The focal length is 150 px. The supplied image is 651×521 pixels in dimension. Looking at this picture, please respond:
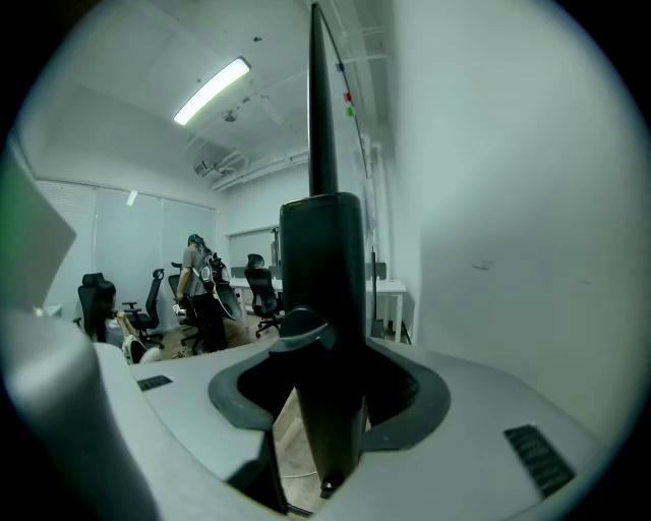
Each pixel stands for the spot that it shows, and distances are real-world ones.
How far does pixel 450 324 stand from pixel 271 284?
194.2 cm

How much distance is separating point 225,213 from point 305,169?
88.11 inches

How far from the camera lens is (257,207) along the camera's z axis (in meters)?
2.951

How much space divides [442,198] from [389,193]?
5.413 feet

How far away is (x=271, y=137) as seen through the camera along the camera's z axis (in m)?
2.510

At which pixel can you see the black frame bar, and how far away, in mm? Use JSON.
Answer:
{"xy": [323, 306], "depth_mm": 72}

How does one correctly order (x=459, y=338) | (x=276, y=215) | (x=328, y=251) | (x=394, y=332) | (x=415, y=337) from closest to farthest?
1. (x=328, y=251)
2. (x=459, y=338)
3. (x=415, y=337)
4. (x=394, y=332)
5. (x=276, y=215)

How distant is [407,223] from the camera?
183.4cm

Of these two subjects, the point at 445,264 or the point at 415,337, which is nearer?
the point at 445,264

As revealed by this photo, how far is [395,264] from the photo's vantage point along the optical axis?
225.1cm

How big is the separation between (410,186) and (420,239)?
636 mm

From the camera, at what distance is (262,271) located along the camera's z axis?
1953 millimetres

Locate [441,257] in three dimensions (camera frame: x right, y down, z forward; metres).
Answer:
(0.734, -0.016, 0.853)

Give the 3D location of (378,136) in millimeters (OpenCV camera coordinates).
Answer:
(923, -2214, 2242)

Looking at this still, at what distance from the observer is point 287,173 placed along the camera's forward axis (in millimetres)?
2724

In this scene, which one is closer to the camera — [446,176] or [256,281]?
[446,176]

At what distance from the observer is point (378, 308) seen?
2.162m

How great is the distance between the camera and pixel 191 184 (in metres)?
2.440
